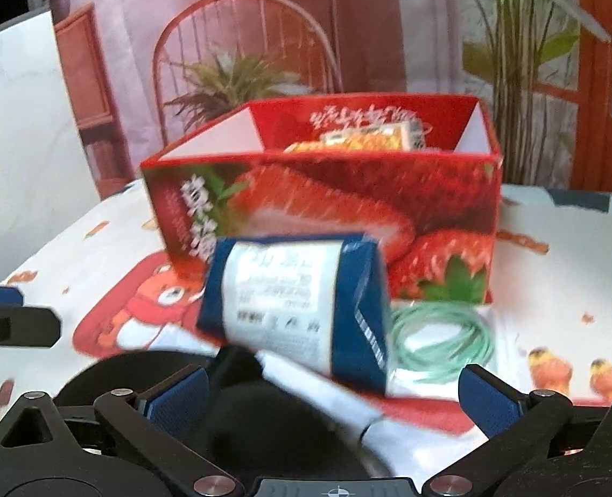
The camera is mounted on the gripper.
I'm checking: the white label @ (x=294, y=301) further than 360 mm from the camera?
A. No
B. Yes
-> A. No
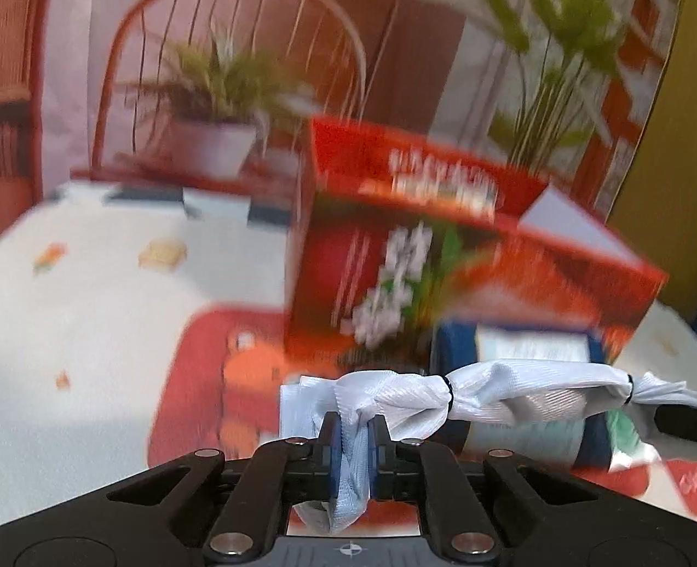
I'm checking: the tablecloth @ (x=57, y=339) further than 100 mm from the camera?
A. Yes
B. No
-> A. Yes
